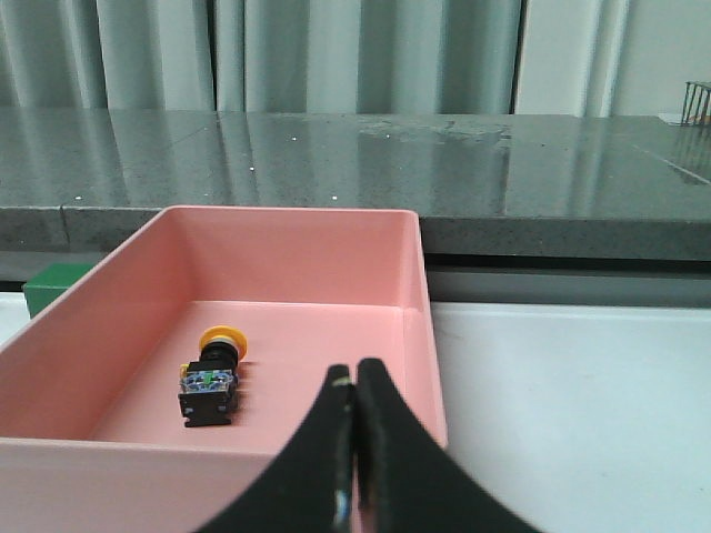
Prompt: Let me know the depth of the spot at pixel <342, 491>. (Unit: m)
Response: 0.069 m.

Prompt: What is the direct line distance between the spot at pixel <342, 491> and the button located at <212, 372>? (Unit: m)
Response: 0.344 m.

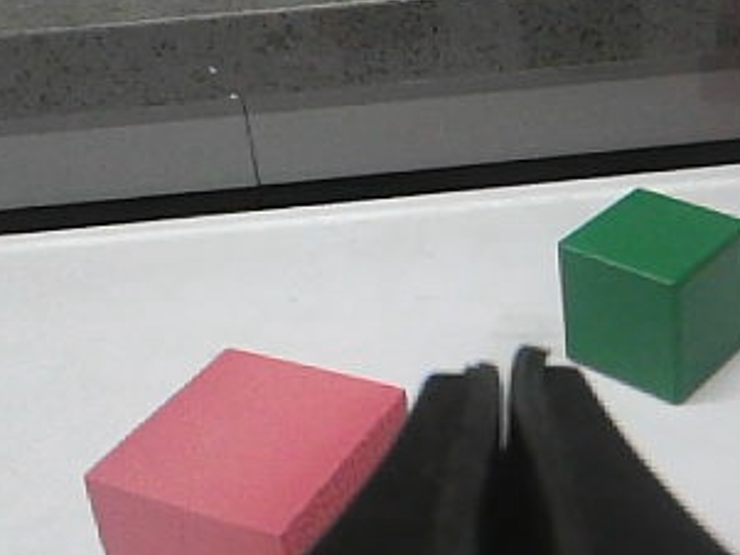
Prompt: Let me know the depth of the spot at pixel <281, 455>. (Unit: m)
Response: 0.319 m.

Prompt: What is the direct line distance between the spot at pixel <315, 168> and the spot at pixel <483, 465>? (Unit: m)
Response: 0.470 m.

